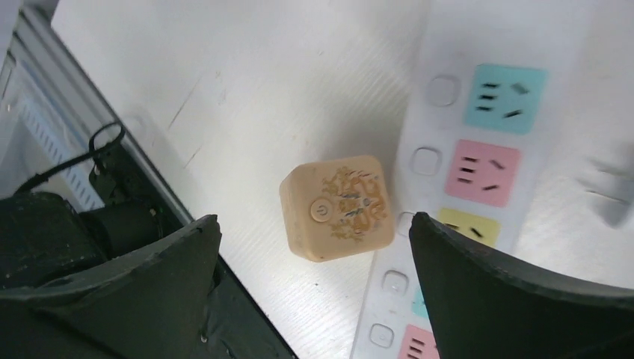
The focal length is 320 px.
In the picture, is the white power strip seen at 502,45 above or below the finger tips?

Above.

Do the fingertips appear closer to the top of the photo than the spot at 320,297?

Yes.

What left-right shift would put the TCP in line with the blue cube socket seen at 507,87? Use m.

0.103m right.

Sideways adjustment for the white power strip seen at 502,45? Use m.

0.100m right.

